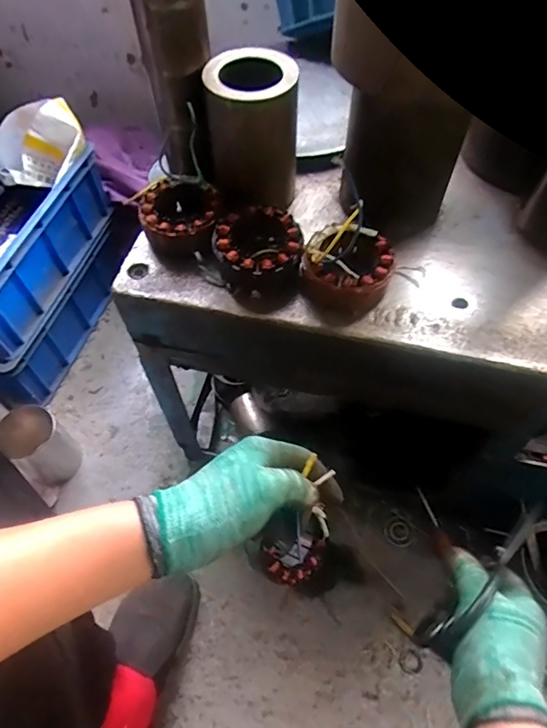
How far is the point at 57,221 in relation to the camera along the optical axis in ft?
2.679

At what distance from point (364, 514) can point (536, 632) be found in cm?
41.4

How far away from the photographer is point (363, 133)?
44.3 cm

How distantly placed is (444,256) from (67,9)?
3.305 feet

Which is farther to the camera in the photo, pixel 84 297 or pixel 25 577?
pixel 84 297

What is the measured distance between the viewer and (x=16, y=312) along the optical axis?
76.6 cm

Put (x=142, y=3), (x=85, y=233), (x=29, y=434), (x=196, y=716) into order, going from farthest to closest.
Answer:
(x=85, y=233) > (x=29, y=434) > (x=196, y=716) > (x=142, y=3)

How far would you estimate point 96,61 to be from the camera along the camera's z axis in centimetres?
107.7

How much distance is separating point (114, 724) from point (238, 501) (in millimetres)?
426

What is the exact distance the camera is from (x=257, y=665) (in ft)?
2.242

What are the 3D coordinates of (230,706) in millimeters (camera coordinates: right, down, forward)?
(-59, 471, 659)

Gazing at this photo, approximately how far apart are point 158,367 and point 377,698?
54.4 cm

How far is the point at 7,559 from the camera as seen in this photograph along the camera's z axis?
0.288 meters

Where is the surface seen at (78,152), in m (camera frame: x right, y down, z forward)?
(-0.329, -0.357, 0.809)

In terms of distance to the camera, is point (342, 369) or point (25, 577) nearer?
point (25, 577)

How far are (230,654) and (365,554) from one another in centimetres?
25.1

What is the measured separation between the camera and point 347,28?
0.369 metres

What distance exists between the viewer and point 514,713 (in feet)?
1.050

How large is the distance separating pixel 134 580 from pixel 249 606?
0.465 meters

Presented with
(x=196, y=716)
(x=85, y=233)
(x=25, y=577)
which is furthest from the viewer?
(x=85, y=233)

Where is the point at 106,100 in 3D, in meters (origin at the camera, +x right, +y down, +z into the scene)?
(-0.391, -0.618, 1.126)

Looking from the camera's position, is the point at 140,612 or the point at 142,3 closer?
the point at 142,3

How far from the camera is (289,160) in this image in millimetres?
491
